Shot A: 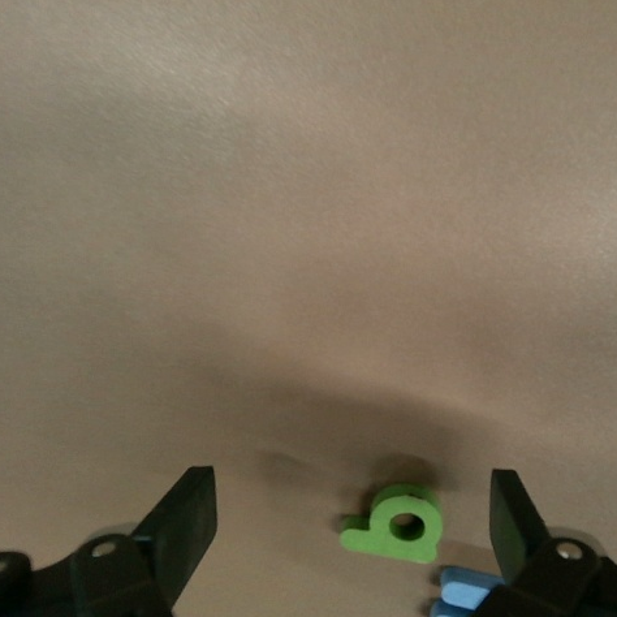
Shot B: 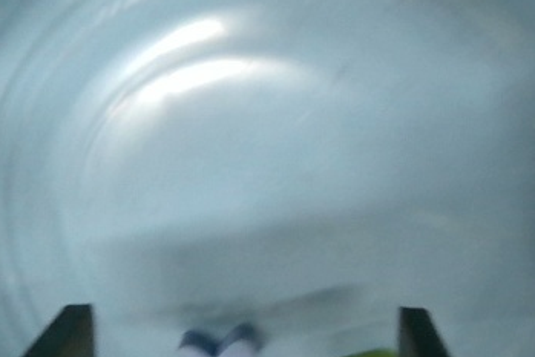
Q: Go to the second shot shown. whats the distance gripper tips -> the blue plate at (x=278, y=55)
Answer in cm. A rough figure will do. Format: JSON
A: {"estimate_cm": 8}
